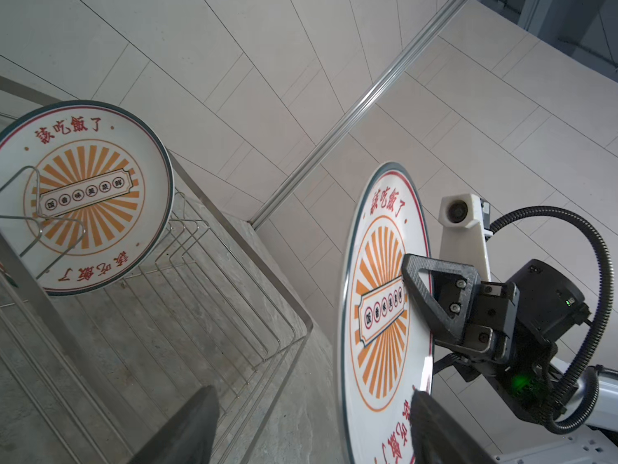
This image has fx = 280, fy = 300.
Along the gripper's forward direction, how far do the fingertips have left to the dish rack at (x=22, y=370) (m)? Use a full sentence.
The dish rack at (x=22, y=370) lies ahead of the gripper tips, along the gripper axis, by 0.10 meters.
What side-to-side motion aligns the claw with the dish rack at (x=22, y=370) (m)? Use a full sentence.
The lateral shift required before the jaws line up with the dish rack at (x=22, y=370) is 0.24 meters to the left.
